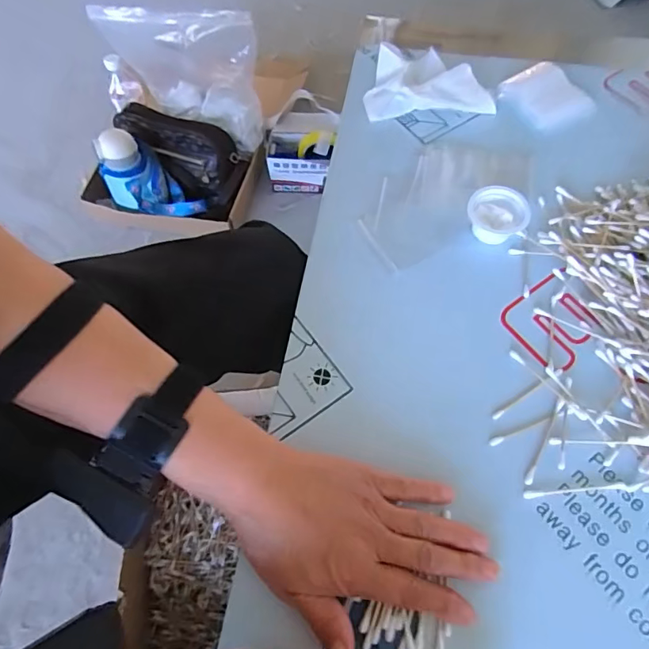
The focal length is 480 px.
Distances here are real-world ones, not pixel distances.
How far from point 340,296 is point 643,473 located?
266 millimetres

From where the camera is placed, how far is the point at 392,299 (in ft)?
1.361

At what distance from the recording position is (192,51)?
2.821 ft

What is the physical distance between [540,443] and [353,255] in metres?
0.220

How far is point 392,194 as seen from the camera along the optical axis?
18.14 inches

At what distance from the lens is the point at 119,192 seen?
945mm

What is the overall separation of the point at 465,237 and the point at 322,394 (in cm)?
19.9

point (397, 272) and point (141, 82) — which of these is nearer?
point (397, 272)

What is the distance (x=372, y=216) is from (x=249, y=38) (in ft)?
1.825

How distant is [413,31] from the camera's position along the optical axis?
1.896 ft

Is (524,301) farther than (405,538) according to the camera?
Yes

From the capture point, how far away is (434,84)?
49.0cm

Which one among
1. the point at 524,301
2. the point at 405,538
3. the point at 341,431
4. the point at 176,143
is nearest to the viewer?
the point at 405,538

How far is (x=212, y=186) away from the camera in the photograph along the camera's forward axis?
0.987m

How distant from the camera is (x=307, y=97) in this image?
1.087 meters

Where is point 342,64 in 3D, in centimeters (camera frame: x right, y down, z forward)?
(4.8, -66.1, 119.2)

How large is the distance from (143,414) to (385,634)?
0.205 m

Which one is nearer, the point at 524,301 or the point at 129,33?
the point at 524,301

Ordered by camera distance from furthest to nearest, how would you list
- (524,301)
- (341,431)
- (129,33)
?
(129,33)
(524,301)
(341,431)

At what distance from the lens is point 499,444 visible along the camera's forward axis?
0.352 m

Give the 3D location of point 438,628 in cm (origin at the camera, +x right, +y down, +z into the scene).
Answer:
(7.3, 19.4, 30.4)

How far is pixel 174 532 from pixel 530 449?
0.528m

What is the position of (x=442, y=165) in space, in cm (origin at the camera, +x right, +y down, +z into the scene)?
(12.1, -16.2, 47.5)
